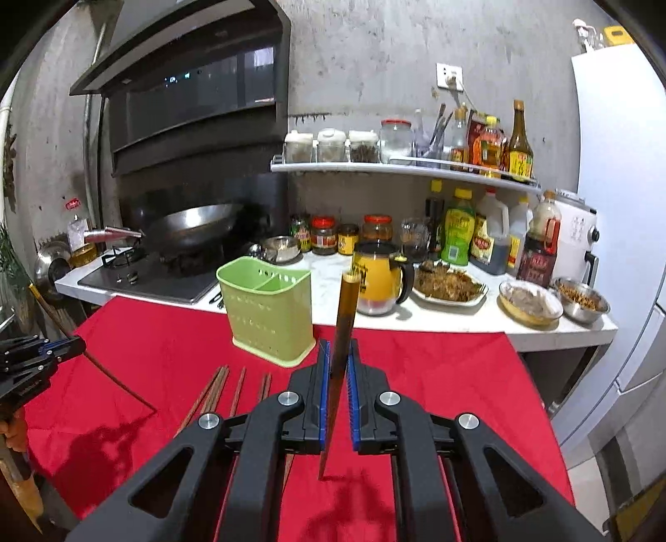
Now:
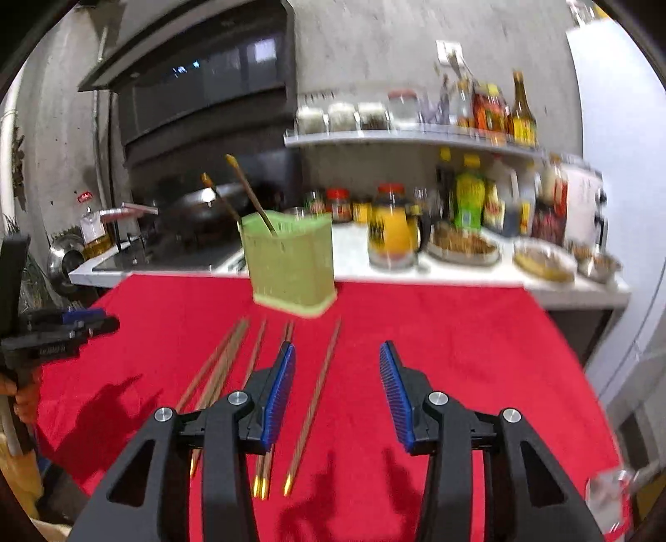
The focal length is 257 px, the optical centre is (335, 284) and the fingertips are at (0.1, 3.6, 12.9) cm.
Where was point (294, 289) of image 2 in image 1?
[271, 342]
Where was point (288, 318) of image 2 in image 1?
[266, 368]
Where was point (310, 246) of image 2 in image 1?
[287, 301]
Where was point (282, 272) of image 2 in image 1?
[260, 324]
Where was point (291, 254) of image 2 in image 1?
[268, 308]
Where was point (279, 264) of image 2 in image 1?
[257, 317]
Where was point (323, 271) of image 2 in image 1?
[301, 324]
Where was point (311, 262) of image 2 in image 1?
[289, 317]
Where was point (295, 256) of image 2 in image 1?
[272, 310]
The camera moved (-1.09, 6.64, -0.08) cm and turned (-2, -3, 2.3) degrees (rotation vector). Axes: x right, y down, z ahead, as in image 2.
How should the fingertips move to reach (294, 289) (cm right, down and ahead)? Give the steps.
Same point in image 1: (271, 342)
Lens distortion: small
Without the rotation = (271, 342) rotated by (2, 3, -2.3) degrees = (288, 334)
Disparity in y = 334 - 289 = 45 px
Pixels from centre = 334 - 284 = 50 px
Depth = (focal length * move down - pixels from centre * move ahead) / disparity = (257 * 6.64 - 50 * (-0.08)) / 45 = (1706.48 - (-4)) / 45 = 1710.48 / 45 = 38.0 cm
Right of the camera = (x - centre x) * depth / focal length = (294 - 335) * 38.0 / 257 = -6.1 cm
Down from the camera = (y - centre y) * depth / focal length = (289 - 284) * 38.0 / 257 = 0.7 cm
Offset = (right, down, depth) - fingertips = (-6.1, 0.7, 38.0) - (0.1, 3.6, 12.9) = (-6.2, -2.9, 25.1) cm
Is that point where the fingertips would close? no
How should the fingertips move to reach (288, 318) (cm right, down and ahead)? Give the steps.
Same point in image 1: (266, 368)
Lens distortion: too large to triangulate
Estimated depth: about 38.7 cm
Right of the camera: about -7.3 cm
Down from the camera: about 5.1 cm
Offset = (right, down, depth) - fingertips = (-7.3, 5.1, 38.7) - (0.1, 3.6, 12.9) = (-7.4, 1.5, 25.8) cm
Is that point where the fingertips would close? no
